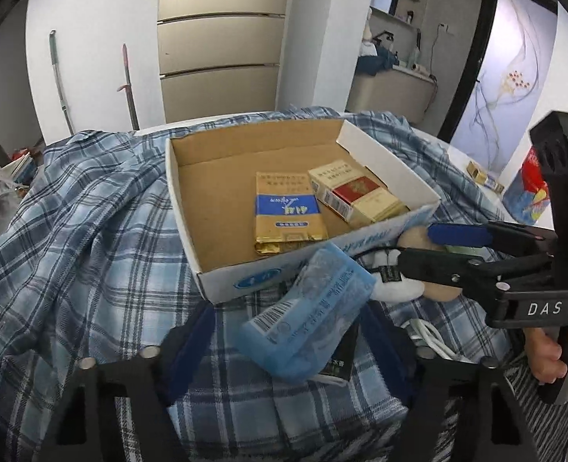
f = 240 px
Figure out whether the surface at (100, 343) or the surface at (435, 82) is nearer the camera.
the surface at (100, 343)
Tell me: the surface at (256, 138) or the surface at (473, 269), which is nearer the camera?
the surface at (473, 269)
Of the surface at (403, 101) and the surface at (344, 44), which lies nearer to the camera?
the surface at (344, 44)
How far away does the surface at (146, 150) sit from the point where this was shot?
about 27.4 centimeters
